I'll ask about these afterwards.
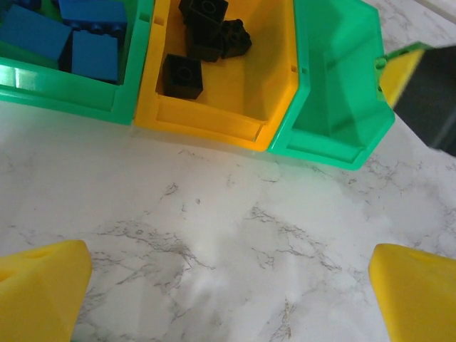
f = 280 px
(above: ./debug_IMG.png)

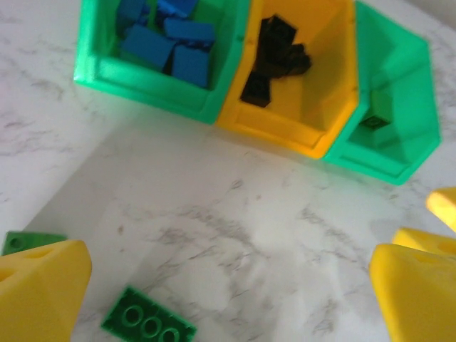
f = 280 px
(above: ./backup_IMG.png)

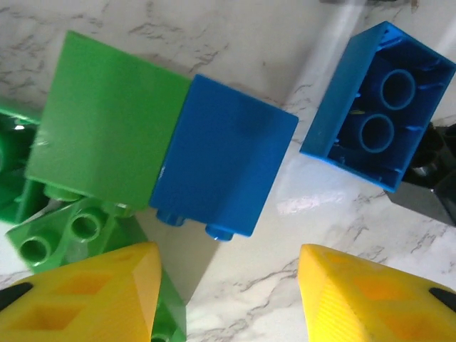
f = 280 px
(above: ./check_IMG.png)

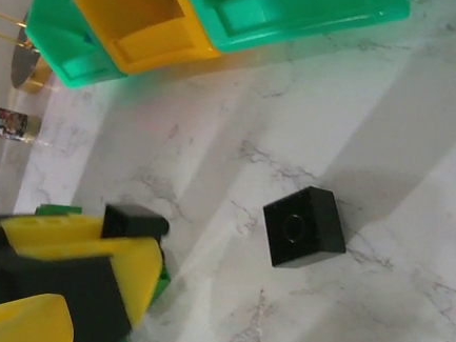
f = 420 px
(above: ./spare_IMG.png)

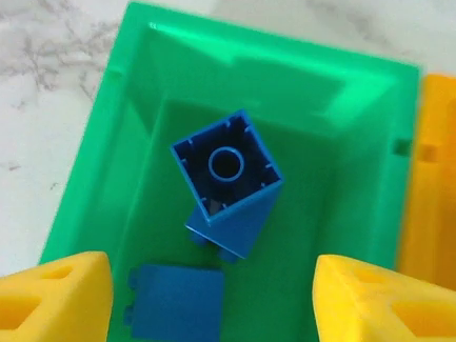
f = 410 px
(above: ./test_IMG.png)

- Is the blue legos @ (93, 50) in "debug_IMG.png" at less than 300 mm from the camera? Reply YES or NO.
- YES
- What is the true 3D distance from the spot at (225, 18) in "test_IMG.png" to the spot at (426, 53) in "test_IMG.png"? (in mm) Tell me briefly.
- About 124 mm, straight-line.
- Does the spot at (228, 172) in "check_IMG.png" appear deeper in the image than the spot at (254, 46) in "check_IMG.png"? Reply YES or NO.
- NO
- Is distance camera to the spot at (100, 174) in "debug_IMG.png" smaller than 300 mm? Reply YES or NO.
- YES
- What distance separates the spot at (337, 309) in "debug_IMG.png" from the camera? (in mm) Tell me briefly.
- It's 289 mm away.
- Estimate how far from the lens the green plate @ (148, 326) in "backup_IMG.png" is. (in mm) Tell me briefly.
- I'd say 202 mm.
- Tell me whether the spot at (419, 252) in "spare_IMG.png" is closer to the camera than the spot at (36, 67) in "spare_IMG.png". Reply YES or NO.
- YES
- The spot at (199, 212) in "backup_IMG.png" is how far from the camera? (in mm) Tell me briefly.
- 261 mm from the camera.
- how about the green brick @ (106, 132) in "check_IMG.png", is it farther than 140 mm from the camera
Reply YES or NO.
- NO
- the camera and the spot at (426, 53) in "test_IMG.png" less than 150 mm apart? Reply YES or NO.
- NO
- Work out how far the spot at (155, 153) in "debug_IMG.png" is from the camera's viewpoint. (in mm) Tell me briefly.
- 248 mm, roughly.
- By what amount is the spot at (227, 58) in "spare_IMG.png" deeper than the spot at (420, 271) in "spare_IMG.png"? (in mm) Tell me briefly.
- My estimate is 129 mm.
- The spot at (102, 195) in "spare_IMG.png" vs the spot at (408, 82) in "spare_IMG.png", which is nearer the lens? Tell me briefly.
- Should be the spot at (408, 82) in "spare_IMG.png".
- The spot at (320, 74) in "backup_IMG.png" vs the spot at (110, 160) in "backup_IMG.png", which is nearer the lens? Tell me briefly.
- the spot at (110, 160) in "backup_IMG.png"
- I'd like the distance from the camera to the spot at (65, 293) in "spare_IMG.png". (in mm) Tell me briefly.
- About 164 mm from the camera.
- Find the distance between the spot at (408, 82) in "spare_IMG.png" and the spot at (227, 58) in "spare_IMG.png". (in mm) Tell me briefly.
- Close to 145 mm.
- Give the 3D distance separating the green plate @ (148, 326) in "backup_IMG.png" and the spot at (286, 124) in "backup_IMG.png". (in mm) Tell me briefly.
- 206 mm or so.
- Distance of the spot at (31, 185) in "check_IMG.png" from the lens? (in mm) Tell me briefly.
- I'd say 84 mm.
